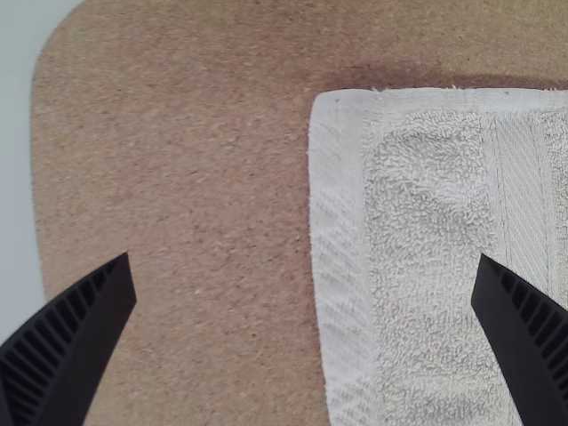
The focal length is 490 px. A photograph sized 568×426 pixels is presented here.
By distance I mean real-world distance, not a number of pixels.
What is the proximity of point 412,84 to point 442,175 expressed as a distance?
0.034 meters

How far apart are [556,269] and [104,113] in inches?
7.04

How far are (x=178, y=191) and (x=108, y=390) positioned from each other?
82 mm

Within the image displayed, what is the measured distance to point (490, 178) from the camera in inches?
6.24

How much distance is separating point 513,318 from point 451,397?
6.8cm

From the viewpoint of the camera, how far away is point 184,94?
16.9 centimetres

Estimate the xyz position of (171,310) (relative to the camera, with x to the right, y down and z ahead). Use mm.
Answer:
(-40, 34, 165)

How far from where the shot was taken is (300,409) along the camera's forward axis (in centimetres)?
16.0

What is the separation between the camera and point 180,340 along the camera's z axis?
164 mm

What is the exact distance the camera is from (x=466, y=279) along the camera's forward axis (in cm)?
15.7

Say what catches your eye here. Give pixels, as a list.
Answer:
- woven band (525, 195)

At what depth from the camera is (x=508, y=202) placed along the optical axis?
0.157 meters

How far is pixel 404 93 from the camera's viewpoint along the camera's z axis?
0.162m

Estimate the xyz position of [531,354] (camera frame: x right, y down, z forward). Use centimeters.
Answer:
(5.4, 3.1, 9.1)

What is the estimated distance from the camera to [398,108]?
6.39 inches
